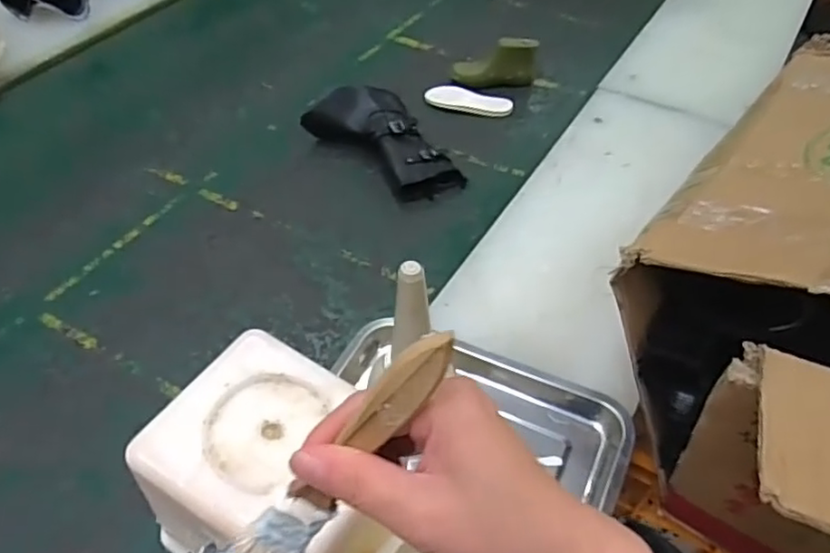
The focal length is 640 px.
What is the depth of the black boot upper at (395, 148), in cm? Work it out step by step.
Opposite edges: (332, 91), (463, 187)
Physical size ≈ 24.0 cm
Apparent size = √((463 - 332)² + (187 - 91)²) = 162 px
Depth = focal length · physical size / apparent size = 640 · 24.0 / 162 = 94.8 cm
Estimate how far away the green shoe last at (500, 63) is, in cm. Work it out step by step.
Opposite edges: (452, 65), (535, 60)
Physical size ≈ 14.3 cm
Apparent size = √((535 - 452)² + (65 - 60)²) = 83 px
Depth = focal length · physical size / apparent size = 640 · 14.3 / 83 = 110.3 cm
